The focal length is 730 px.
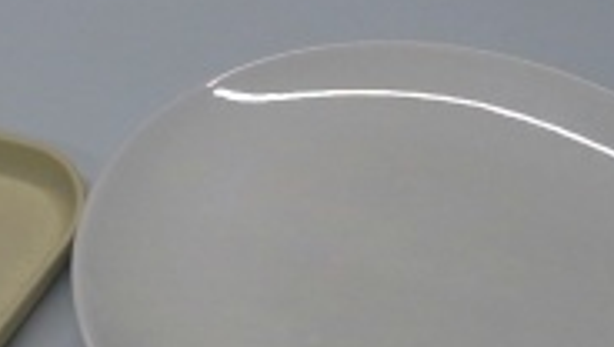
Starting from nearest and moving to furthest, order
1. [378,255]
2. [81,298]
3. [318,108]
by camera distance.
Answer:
[81,298]
[378,255]
[318,108]

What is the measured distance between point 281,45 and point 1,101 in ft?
0.407

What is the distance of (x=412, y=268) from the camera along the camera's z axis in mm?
225

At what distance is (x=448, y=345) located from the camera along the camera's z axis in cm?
20.3

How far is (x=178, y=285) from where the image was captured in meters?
0.211

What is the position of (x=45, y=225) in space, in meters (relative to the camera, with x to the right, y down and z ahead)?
(-0.087, 0.017, 0.231)

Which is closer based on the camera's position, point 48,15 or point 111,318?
point 111,318

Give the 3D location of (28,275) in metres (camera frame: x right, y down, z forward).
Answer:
(-0.087, 0.031, 0.215)

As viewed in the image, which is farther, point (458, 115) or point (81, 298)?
point (458, 115)

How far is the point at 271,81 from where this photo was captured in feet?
0.896

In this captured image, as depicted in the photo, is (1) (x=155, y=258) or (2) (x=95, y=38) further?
(2) (x=95, y=38)

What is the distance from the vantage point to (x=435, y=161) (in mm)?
262

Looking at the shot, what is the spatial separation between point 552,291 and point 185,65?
0.176 metres

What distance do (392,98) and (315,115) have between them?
0.100 feet

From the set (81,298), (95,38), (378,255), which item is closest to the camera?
(81,298)

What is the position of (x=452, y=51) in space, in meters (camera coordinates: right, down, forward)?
(0.054, -0.046, 0.287)

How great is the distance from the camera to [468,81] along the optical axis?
28.4 cm

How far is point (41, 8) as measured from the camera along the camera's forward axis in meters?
0.348

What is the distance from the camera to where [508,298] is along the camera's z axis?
218mm

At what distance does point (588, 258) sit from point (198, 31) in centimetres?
19.4

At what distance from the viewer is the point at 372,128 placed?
271 mm
